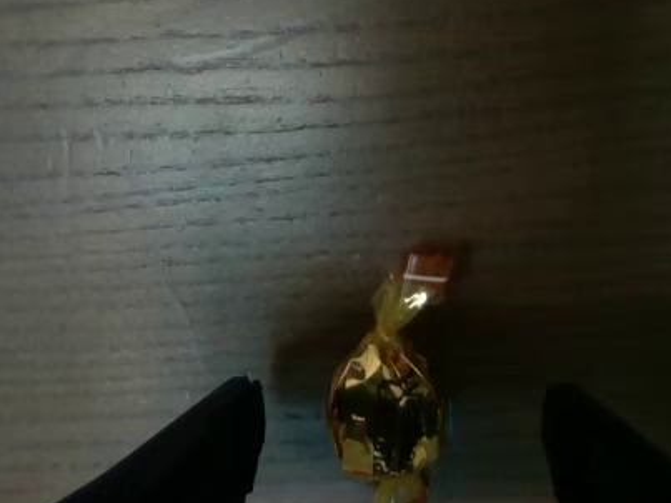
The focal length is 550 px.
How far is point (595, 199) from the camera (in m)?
0.10
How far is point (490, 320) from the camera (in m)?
0.10
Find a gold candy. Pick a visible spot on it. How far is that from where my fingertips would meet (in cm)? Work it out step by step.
Where the fingertips would meet: at (411, 382), depth ≈ 9.9 cm
Gold candy: at (383, 400), depth ≈ 8.5 cm
Ahead = object depth − fingertip depth = 8.5 − 9.9 = -1.4 cm
Right of the fingertips ≈ -0.4 cm
Down from the fingertips ≈ -0.2 cm
Total distance = √(ahead² + right² + down²) = √((-1.4)² + (-0.4)² + (-0.2)²) = 1.5 cm
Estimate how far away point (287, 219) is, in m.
0.10
